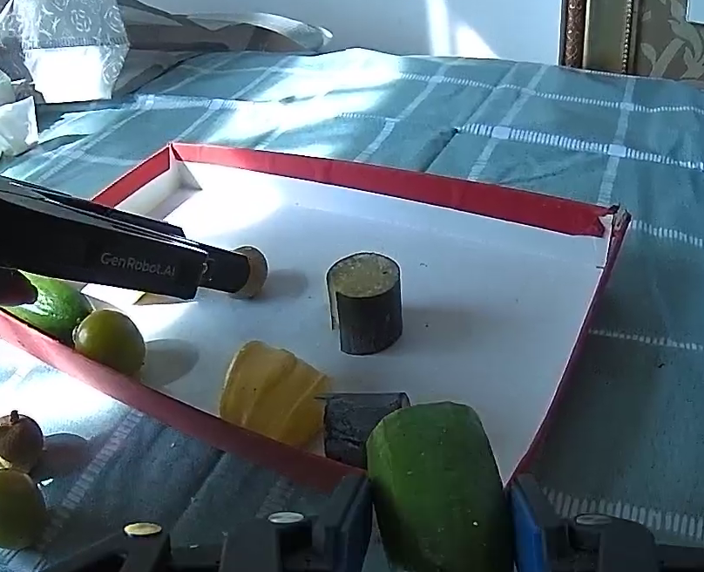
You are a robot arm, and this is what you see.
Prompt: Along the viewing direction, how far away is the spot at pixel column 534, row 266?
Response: 34.1 cm

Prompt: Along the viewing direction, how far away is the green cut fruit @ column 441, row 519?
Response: 11.9 cm

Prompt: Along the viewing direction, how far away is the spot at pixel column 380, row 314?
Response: 29.5 cm

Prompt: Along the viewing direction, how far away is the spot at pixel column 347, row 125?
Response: 52.7 cm

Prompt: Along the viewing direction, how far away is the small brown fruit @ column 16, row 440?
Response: 26.4 cm

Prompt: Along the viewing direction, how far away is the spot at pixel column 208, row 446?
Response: 27.7 cm

